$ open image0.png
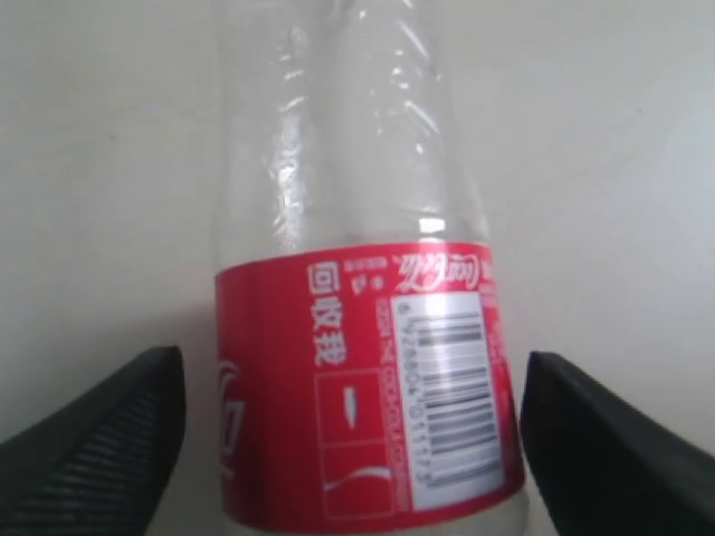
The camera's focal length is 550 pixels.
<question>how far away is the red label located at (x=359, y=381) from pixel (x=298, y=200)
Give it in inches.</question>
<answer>3.1</answer>
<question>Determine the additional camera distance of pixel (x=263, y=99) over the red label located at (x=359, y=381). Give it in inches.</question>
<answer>2.9</answer>
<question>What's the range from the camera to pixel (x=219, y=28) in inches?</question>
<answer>6.6</answer>
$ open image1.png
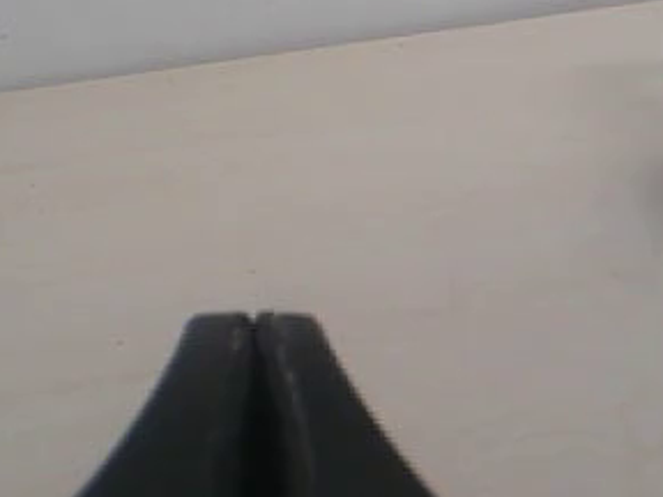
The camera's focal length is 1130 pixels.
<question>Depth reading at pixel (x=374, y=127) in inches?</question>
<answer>24.0</answer>
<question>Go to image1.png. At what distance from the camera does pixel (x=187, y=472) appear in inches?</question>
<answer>3.4</answer>
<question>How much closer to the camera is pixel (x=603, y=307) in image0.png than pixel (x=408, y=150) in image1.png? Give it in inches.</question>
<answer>16.4</answer>
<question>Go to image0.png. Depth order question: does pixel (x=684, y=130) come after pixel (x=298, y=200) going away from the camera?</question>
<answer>yes</answer>
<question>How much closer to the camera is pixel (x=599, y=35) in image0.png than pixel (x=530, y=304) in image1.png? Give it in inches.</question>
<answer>11.3</answer>
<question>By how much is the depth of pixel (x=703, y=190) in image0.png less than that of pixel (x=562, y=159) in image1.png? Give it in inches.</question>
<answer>15.3</answer>
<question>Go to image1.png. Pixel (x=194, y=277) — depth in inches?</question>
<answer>19.7</answer>
